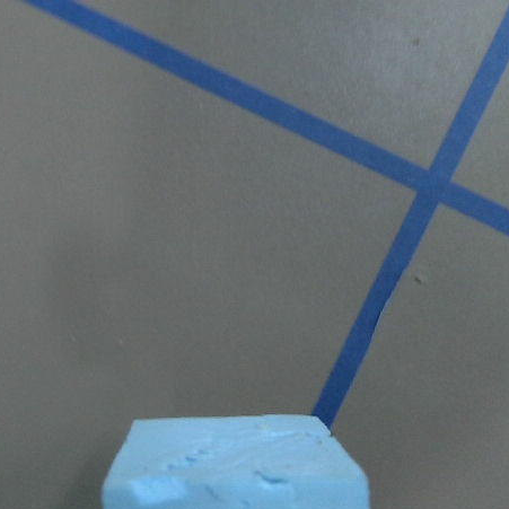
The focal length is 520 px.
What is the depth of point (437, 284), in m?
0.220
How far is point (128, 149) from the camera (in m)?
0.218
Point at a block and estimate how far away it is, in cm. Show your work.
Location: (246, 479)
Opposite edges: (106, 478), (366, 478)
Span in pixels = 366 - 106 = 260 px
Actual span ≈ 5.7 cm
Depth = focal length * actual span / span in pixels = 520 * 5.7 / 260 = 11.4 cm
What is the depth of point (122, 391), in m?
0.220
